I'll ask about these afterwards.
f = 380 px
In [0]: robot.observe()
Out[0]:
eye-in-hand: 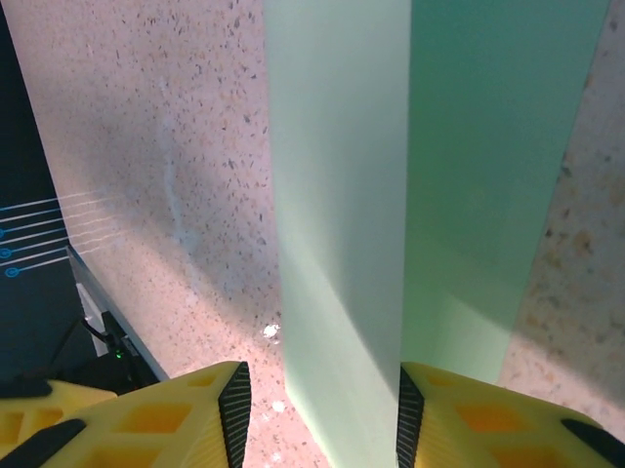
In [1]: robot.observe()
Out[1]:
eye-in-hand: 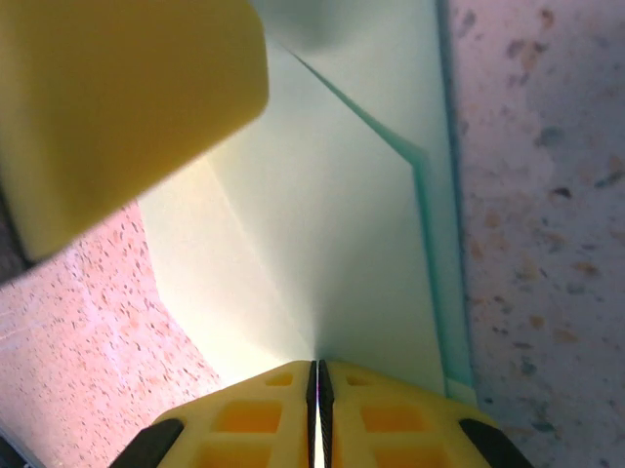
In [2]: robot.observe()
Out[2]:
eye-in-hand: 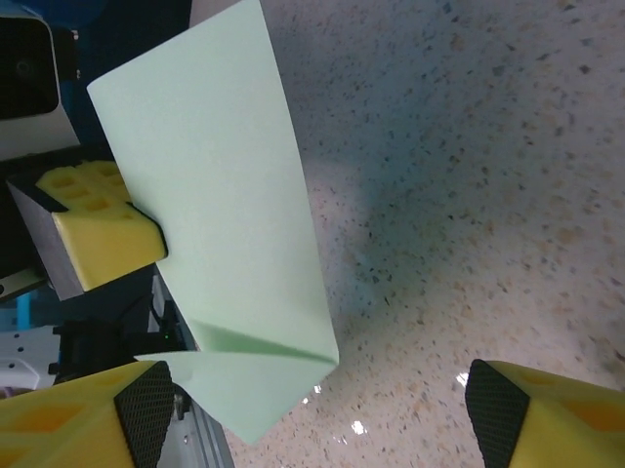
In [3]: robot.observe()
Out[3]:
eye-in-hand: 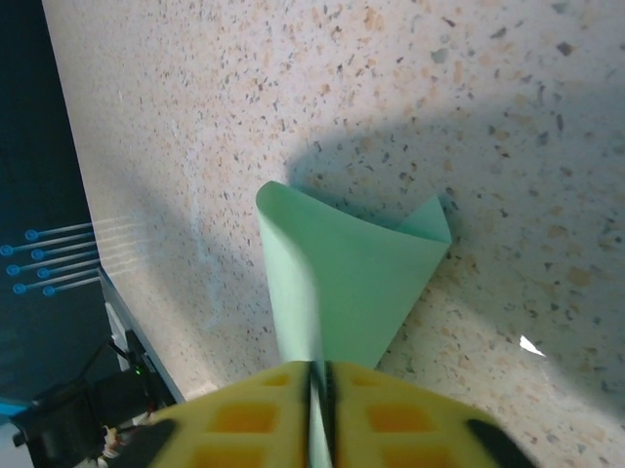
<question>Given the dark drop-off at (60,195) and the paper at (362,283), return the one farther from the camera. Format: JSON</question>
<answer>{"answer": "dark drop-off"}</answer>
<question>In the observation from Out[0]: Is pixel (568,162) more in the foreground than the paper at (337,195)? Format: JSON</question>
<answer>{"answer": true}</answer>
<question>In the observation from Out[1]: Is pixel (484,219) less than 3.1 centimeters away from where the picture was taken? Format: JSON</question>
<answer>{"answer": false}</answer>
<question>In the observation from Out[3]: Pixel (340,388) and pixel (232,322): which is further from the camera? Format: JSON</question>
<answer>{"answer": "pixel (232,322)"}</answer>
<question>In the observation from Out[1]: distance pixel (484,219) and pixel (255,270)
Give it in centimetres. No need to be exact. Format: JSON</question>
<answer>{"answer_cm": 6}</answer>
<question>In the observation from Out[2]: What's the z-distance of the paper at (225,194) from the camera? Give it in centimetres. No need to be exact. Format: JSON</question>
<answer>{"answer_cm": 11}</answer>
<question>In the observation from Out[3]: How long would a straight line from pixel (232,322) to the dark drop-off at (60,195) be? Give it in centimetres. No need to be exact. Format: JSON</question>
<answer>{"answer_cm": 58}</answer>
